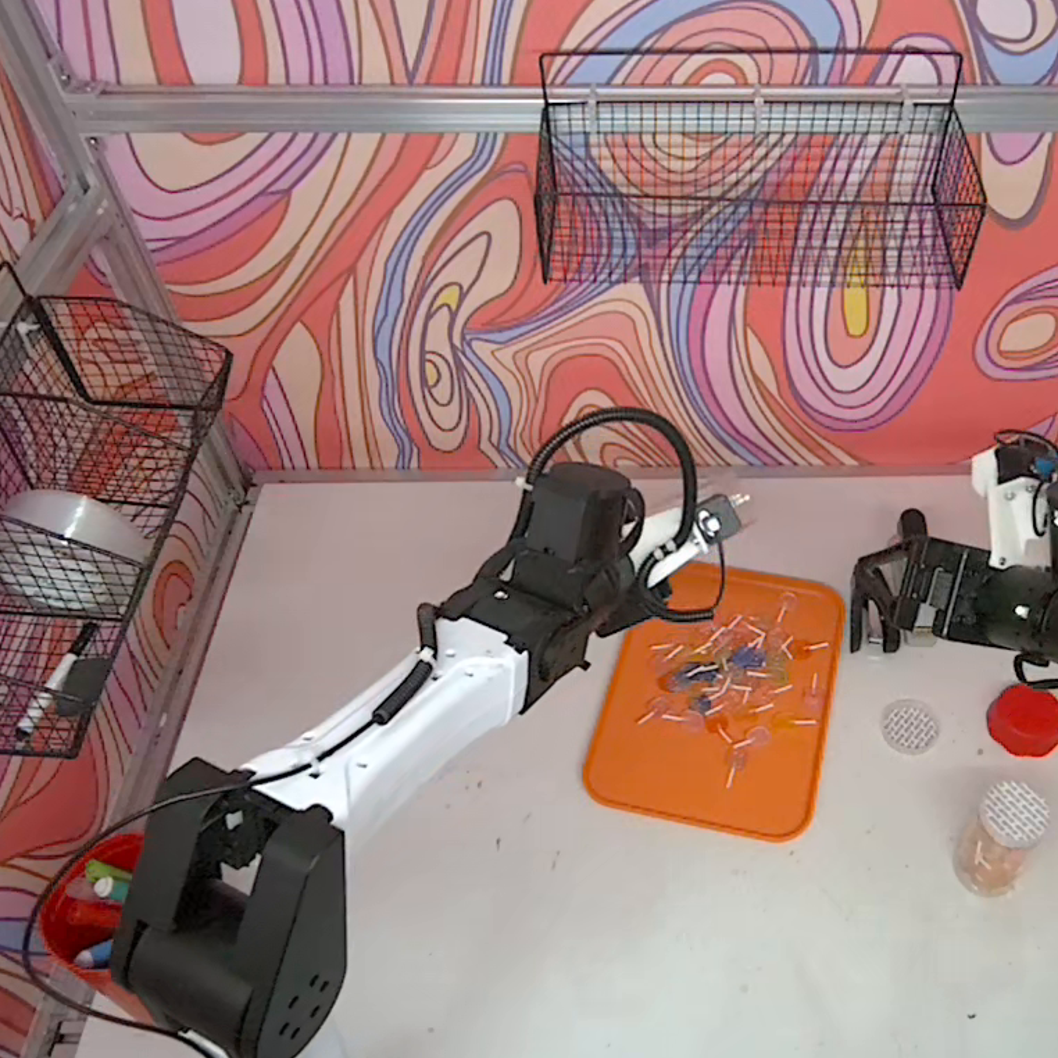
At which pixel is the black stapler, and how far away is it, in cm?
(865, 632), 105.8 cm
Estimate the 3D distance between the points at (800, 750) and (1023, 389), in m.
0.519
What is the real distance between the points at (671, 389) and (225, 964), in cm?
83.8
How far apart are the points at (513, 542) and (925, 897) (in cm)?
49.9
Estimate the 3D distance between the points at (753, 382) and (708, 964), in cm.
63.7
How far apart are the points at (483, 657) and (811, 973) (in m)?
0.455
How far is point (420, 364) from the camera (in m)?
1.151
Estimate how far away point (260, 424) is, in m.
1.200
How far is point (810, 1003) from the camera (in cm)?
84.8
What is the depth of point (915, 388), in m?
1.184
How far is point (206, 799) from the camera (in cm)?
46.5
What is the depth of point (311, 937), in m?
0.462
